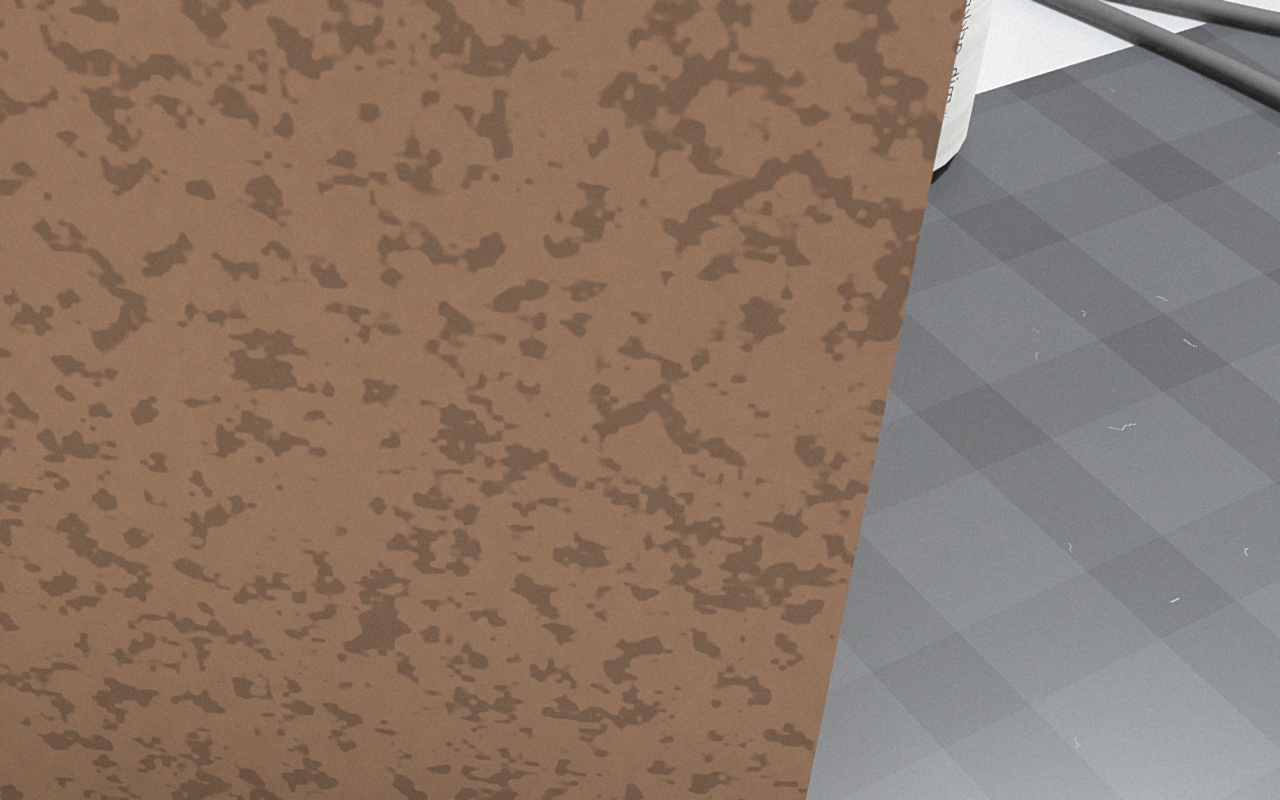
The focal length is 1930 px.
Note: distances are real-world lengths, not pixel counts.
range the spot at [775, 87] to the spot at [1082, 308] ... 31.1 cm
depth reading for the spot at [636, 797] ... 23.1 cm
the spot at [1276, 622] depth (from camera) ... 38.7 cm
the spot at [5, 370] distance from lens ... 19.5 cm
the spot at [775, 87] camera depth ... 16.7 cm
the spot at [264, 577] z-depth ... 21.1 cm
